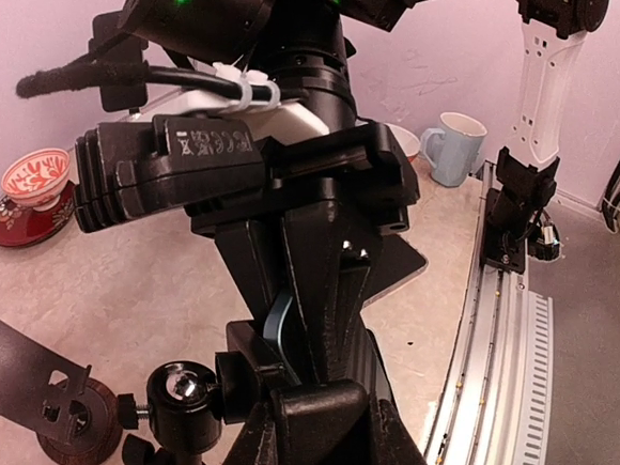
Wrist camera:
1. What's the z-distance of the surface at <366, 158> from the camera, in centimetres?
13.7 centimeters.
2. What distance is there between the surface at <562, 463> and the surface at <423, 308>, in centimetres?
24.3 centimeters.
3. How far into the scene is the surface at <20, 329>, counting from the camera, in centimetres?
33.1 centimeters.
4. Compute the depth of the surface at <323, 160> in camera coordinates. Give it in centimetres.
14.0 centimeters.
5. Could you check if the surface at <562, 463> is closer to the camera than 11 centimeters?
No.
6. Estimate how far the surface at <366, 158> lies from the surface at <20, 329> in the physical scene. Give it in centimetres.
42.3 centimeters.
